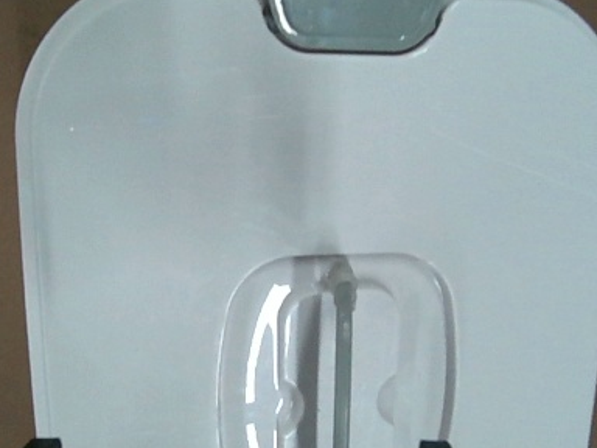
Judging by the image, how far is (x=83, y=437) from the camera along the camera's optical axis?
228 mm

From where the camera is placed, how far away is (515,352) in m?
0.26

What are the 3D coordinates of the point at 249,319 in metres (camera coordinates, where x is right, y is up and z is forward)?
(-0.019, -0.037, 0.234)

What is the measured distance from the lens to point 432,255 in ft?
0.79

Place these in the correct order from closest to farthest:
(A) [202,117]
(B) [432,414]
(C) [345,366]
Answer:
(A) [202,117] < (C) [345,366] < (B) [432,414]

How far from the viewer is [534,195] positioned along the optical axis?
0.794ft

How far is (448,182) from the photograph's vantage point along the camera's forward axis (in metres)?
0.23

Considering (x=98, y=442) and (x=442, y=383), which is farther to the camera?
(x=442, y=383)

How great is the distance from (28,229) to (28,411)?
0.21 m

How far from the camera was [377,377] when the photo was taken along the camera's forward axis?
249 millimetres

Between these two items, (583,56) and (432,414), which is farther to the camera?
(432,414)

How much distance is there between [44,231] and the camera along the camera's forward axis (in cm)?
21.2

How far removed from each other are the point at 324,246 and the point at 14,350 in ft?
0.78

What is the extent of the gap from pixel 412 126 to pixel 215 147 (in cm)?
7.4

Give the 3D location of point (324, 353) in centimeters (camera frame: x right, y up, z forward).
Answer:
(1.0, -5.2, 24.0)

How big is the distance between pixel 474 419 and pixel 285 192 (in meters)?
0.13

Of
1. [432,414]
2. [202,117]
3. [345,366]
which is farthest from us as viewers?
[432,414]

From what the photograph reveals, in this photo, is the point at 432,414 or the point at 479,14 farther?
the point at 432,414

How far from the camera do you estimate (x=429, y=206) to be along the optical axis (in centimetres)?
23.6

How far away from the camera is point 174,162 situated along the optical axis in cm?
21.5

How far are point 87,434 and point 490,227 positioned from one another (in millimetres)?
178

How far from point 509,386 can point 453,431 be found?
0.101 ft

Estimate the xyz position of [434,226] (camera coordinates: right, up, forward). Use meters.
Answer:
(0.053, -0.001, 0.238)
